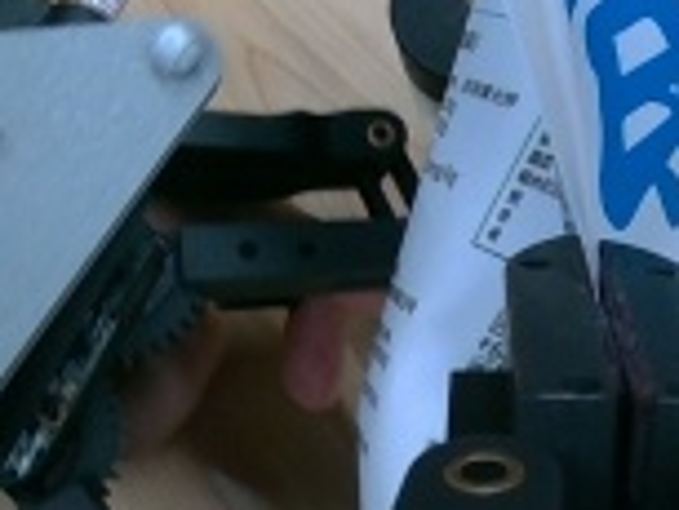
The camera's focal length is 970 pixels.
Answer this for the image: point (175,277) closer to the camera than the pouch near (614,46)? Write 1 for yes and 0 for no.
0

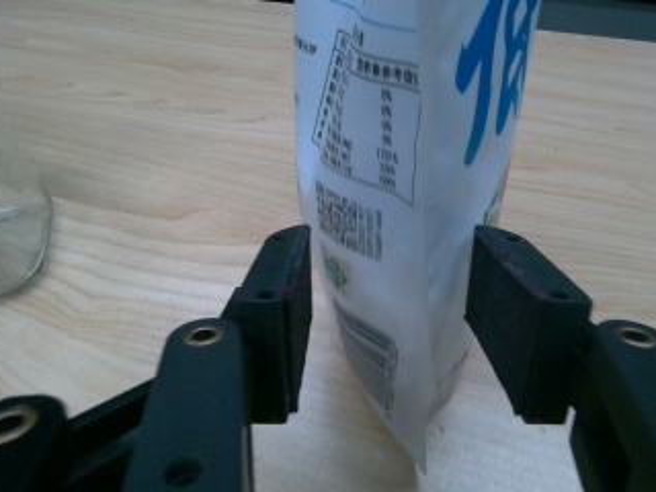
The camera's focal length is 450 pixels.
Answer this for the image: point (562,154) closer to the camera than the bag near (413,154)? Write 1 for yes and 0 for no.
0

